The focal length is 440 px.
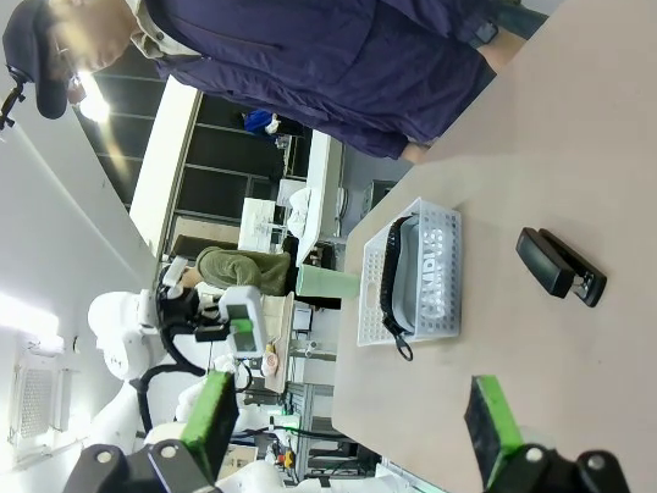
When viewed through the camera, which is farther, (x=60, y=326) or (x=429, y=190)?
(x=60, y=326)

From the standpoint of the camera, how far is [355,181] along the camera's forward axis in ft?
12.093

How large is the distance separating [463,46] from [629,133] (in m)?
0.412

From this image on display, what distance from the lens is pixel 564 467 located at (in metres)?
0.092

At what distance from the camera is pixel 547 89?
0.471 m

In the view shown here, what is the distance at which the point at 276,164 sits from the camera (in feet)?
19.276

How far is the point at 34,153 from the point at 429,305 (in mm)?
2621

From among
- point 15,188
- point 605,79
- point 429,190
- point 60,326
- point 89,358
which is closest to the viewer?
point 605,79

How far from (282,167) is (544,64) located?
5550 millimetres

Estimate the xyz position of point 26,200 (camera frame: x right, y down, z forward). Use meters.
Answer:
(-1.840, -0.281, 2.244)

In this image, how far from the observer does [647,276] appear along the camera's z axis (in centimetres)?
30.2

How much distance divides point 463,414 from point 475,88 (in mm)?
543

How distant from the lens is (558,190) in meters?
0.440

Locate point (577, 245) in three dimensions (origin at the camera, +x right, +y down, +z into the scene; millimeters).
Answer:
(252, -1, 400)

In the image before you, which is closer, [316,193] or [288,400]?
[316,193]

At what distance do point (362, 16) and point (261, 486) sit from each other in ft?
3.238

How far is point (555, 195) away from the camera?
444 mm

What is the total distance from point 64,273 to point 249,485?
8.807ft

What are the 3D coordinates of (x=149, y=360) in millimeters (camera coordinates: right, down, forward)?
(-369, 236, 842)

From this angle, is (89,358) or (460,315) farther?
(89,358)

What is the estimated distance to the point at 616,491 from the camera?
74mm

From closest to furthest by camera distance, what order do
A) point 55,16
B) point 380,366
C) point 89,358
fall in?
point 55,16, point 380,366, point 89,358

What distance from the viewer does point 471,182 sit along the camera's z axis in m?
0.646
